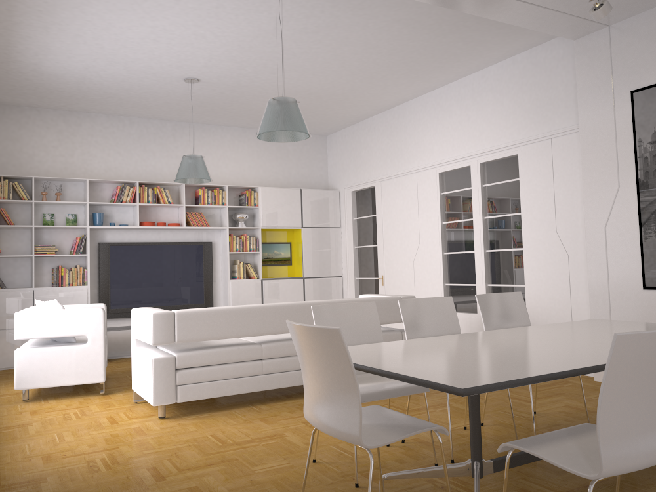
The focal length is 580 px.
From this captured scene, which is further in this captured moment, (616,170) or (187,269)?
(187,269)

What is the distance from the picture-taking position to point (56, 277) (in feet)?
25.5

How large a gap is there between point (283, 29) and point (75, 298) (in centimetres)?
462

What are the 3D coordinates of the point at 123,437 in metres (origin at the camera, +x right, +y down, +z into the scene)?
(-1.45, 1.36, 4.15)

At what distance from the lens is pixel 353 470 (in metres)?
3.34

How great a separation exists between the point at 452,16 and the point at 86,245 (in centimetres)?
564

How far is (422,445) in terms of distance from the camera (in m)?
3.76

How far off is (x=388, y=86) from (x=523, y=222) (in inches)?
99.6

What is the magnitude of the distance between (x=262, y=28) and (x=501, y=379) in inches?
177

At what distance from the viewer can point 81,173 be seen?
828cm

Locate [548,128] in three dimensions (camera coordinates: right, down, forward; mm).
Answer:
(2354, -1259, 6195)

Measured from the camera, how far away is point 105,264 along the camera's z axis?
324 inches

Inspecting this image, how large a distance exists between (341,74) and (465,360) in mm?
5140

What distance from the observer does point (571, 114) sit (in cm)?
595

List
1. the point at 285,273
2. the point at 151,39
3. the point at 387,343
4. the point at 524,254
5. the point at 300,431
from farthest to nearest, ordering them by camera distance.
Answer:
the point at 285,273
the point at 524,254
the point at 151,39
the point at 300,431
the point at 387,343

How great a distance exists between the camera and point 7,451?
393 cm

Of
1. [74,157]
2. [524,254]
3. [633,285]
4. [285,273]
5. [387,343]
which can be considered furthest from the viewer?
[285,273]

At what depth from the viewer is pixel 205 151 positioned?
9.20 meters

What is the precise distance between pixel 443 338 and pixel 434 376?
1190mm

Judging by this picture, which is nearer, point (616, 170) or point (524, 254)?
point (616, 170)

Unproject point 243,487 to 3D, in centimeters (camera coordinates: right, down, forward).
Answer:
(-45, 129, 313)

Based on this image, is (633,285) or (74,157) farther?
(74,157)

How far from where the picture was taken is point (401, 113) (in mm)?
8420
